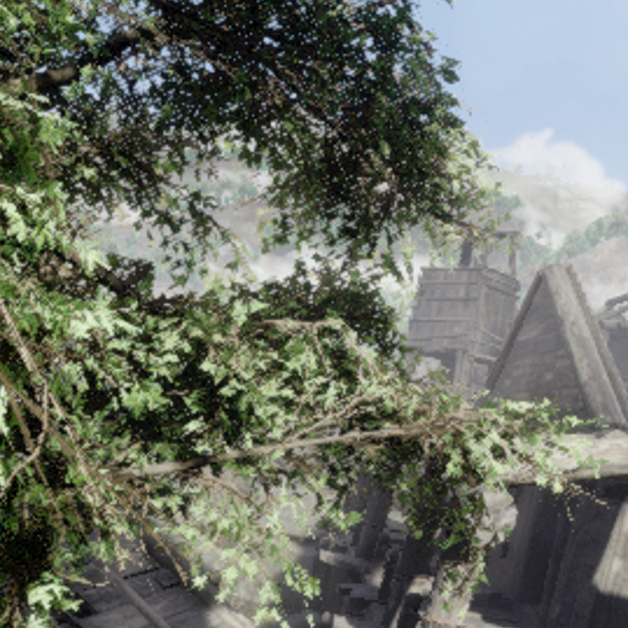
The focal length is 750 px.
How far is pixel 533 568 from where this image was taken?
453 inches

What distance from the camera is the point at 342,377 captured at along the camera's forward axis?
5.86 metres

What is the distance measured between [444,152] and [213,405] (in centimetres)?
319

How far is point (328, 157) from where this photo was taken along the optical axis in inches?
306

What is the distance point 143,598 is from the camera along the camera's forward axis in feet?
47.6

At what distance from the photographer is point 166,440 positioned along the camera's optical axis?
5.38 m

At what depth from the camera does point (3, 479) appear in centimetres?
369

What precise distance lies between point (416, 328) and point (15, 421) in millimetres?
35160

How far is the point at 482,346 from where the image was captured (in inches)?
1400

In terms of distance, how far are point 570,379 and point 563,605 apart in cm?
395

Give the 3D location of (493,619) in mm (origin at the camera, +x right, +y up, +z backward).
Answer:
(2812, -4796, -11014)

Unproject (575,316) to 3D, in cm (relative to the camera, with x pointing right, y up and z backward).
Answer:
(443, -16, -1305)

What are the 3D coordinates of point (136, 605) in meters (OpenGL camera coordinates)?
(-3.58, -5.89, -14.08)

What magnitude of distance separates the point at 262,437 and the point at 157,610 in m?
10.7

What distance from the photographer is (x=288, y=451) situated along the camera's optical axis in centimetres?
543

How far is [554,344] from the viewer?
13416mm

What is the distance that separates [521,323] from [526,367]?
4.30ft
